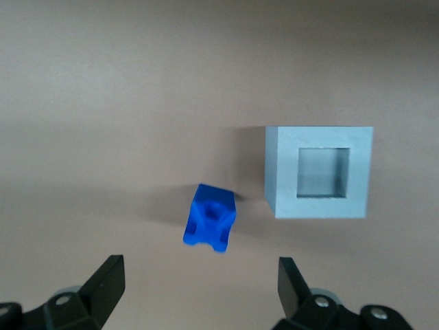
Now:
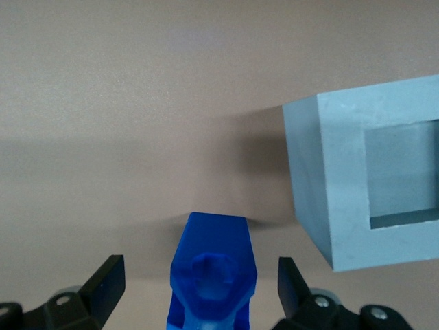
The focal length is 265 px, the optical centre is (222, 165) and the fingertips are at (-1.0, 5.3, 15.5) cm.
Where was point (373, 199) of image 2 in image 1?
[301, 185]
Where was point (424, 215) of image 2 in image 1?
[326, 196]
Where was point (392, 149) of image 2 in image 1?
[313, 160]
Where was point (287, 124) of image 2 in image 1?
[266, 137]
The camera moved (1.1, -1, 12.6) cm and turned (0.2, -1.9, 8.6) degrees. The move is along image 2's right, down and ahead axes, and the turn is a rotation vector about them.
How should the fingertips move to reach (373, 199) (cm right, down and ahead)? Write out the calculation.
Same point in image 1: (301, 185)
Lens distortion: small
Without the rotation = (301, 185) rotated by (-0.2, 1.9, -8.6) degrees = (313, 173)
Disparity in x = 313 - 373 = -60 px
Pixels from centre = 313 - 222 = 91 px
Depth = (focal length * move right - pixels from centre * move ahead) / disparity = (265 * 1.1 - 91 * 12.6) / (-60) = (291.5 - 1146.6) / (-60) = -855.1 / (-60) = 14.3 cm
Right of the camera = (x - centre x) * depth / focal length = (373 - 222) * 14.3 / 265 = 8.1 cm
Down from the camera = (y - centre y) * depth / focal length = (199 - 165) * 14.3 / 265 = 1.8 cm
Offset = (right, down, depth) - fingertips = (8.1, 1.8, 14.3) - (-1.0, 5.3, 15.5) = (9.1, -3.5, -1.2) cm
Between the fingers? no
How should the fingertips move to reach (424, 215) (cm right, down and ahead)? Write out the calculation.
Same point in image 1: (326, 196)
Lens distortion: small
Without the rotation = (326, 196) rotated by (-0.2, 1.9, -8.6) degrees = (340, 181)
Disparity in x = 340 - 424 = -84 px
Pixels from centre = 340 - 222 = 118 px
Depth = (focal length * move right - pixels from centre * move ahead) / disparity = (265 * 1.1 - 118 * 12.6) / (-84) = (291.5 - 1486.8) / (-84) = -1195.3 / (-84) = 14.2 cm
Right of the camera ~ 11.0 cm
Down from the camera ~ 2.7 cm
Offset = (right, down, depth) - fingertips = (11.0, 2.7, 14.2) - (-1.0, 5.3, 15.5) = (12.0, -2.6, -1.3) cm
Between the fingers? no
